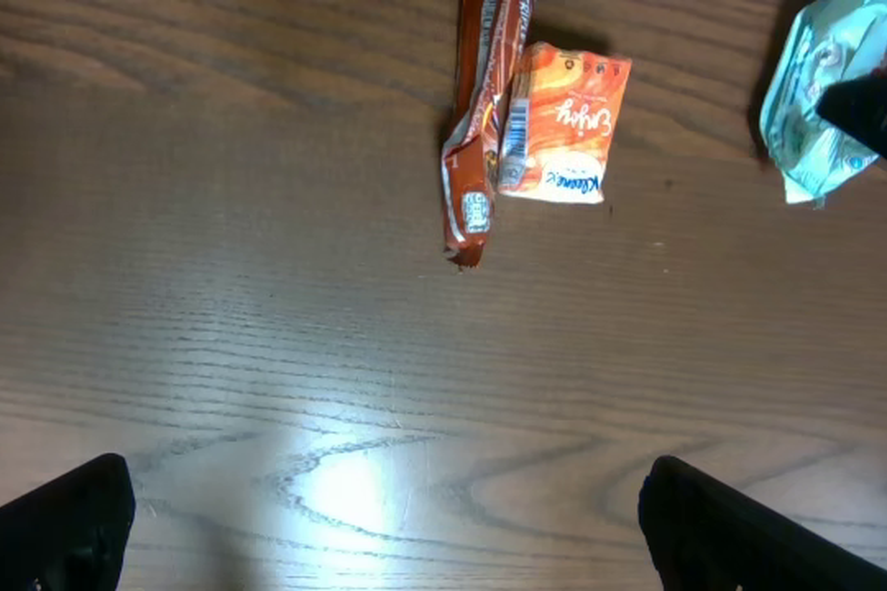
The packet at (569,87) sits 22.8 cm from the gripper's fingertips.
